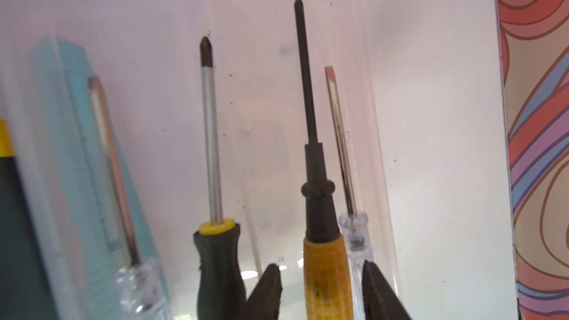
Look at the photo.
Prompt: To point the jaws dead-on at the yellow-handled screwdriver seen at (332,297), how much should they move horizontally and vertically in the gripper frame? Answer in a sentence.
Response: Jog 7 millimeters to the right and 14 millimeters down.

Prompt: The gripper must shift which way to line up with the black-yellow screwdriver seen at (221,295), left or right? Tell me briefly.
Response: Hmm, left.

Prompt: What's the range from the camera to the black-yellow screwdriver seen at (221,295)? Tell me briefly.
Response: Close to 95 millimeters.

